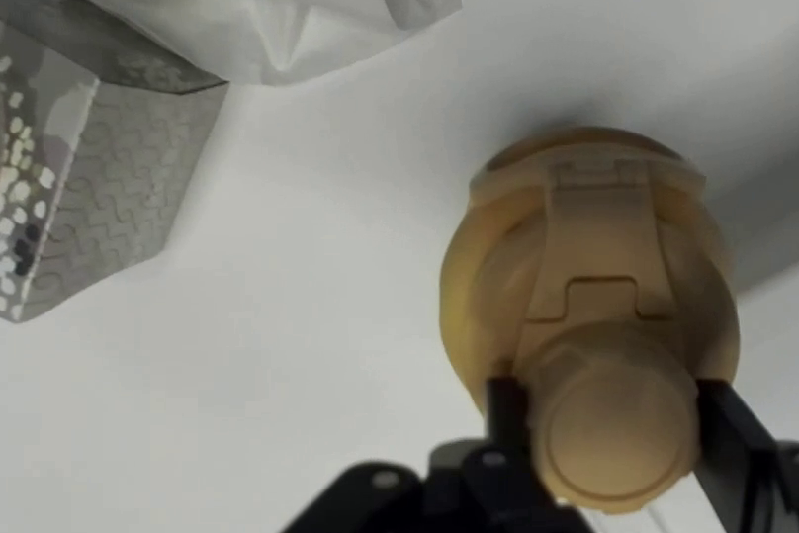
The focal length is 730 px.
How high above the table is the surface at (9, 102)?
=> ~13.2cm
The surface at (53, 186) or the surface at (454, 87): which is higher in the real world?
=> the surface at (53, 186)
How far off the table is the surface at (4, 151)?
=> ~13.3cm
